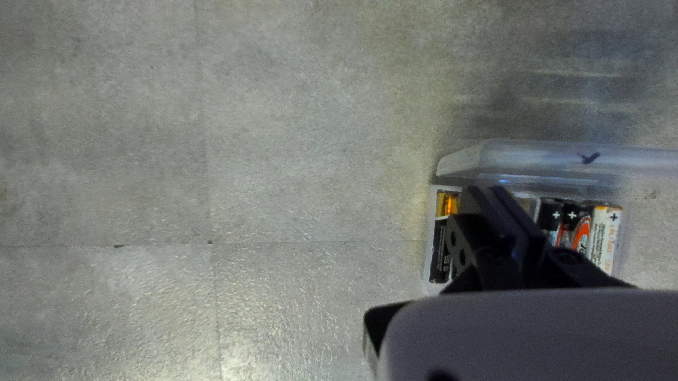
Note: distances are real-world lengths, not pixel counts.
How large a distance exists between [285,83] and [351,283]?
11.7 cm

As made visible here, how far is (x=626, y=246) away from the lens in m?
0.209

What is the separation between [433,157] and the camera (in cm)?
20.3

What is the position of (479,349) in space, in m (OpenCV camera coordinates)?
(0.027, 0.028, 0.069)

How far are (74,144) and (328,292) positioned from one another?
16.3 cm

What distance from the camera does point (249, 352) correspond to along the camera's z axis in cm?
22.0

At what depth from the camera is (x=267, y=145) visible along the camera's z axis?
0.203 metres

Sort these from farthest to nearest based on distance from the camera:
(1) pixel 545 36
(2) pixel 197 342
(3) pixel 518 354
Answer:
1. (2) pixel 197 342
2. (1) pixel 545 36
3. (3) pixel 518 354

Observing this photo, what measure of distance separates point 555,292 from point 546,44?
6.45 inches

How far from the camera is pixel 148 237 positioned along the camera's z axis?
21.1 cm

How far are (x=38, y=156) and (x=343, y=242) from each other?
17.5 cm

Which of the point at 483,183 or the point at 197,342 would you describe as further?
the point at 197,342

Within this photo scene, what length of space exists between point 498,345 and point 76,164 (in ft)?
0.742

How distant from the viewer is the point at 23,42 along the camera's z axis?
0.196 meters

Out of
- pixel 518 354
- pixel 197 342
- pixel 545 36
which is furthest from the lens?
pixel 197 342

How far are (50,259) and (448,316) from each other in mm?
233

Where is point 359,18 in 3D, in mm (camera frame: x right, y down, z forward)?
(12, -94, 193)

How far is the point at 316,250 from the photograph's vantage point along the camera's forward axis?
0.693 ft

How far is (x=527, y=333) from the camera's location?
0.072 meters

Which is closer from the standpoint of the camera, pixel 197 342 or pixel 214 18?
pixel 214 18

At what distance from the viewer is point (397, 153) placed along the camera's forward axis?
203mm

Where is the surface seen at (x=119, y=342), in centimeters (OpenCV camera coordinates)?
(-12.9, 8.6, 22.0)
